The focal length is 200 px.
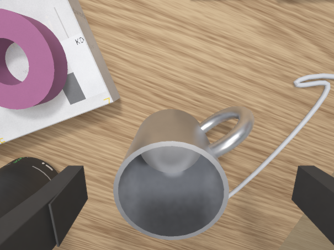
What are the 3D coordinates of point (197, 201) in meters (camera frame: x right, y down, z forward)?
(0.024, 0.059, 0.152)

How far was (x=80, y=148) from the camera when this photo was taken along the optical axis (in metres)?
0.204

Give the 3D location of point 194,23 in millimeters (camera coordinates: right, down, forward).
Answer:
(24, -87, 168)

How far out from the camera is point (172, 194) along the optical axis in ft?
0.566

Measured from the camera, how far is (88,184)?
217 mm

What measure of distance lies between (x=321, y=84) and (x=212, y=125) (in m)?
0.105

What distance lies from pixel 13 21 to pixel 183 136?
0.135 meters

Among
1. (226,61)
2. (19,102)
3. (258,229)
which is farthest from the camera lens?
(258,229)

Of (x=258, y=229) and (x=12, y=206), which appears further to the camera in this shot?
(x=258, y=229)

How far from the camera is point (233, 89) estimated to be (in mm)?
184

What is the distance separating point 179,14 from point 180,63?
0.039 m

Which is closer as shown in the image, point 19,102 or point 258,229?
point 19,102

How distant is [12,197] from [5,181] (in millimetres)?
18

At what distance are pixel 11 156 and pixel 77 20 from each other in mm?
162

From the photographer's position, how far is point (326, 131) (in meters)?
0.194

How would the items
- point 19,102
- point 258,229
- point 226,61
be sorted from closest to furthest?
point 19,102 → point 226,61 → point 258,229

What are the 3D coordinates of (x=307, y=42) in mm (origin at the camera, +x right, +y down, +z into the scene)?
(121, -72, 171)

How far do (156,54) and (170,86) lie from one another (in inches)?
1.24

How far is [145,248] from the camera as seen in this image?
0.796 ft

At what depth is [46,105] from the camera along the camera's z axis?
6.50 inches

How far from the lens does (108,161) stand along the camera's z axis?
0.208 meters

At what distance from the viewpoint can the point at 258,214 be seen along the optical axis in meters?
0.224
